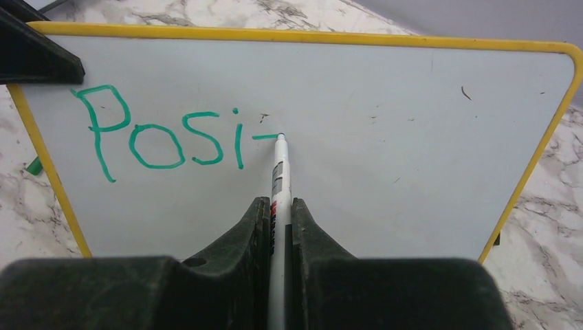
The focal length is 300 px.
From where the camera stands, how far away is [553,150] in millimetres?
461

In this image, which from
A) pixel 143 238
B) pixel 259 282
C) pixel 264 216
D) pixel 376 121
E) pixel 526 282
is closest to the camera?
pixel 259 282

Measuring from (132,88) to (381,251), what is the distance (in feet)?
0.756

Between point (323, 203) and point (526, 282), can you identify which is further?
point (526, 282)

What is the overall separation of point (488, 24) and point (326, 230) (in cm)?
45.8

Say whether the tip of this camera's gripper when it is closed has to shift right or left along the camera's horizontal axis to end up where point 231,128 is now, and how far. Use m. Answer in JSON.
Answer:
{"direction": "left", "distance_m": 0.034}

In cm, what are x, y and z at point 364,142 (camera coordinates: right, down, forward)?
(4.9, -1.7, 20.5)

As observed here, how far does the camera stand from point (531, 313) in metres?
0.363

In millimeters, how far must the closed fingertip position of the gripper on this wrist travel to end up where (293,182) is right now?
66

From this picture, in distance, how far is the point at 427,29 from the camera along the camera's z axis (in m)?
0.521

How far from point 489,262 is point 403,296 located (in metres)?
0.439

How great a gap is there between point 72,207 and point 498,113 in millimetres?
301

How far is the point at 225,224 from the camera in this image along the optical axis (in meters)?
0.223

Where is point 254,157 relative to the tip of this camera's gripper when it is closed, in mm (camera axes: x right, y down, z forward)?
(-21, -26, 50)

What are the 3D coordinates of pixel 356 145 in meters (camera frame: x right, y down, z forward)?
(0.043, -0.015, 0.205)

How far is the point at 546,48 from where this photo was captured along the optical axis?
7.28 inches

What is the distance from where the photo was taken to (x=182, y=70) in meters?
0.166

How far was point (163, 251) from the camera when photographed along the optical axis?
228 mm

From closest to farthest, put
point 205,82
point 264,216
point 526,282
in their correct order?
1. point 264,216
2. point 205,82
3. point 526,282

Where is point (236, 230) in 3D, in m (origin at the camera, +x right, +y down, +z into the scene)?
(-0.019, 0.021, 0.099)

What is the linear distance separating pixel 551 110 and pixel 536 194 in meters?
0.291

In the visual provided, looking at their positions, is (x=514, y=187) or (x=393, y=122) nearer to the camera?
(x=393, y=122)

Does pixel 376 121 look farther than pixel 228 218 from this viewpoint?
No

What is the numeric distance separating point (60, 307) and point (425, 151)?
0.222m

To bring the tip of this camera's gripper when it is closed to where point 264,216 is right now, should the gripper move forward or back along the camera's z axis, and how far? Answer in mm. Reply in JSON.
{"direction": "back", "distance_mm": 32}

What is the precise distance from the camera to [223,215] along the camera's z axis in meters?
0.219

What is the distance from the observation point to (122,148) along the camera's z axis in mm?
185
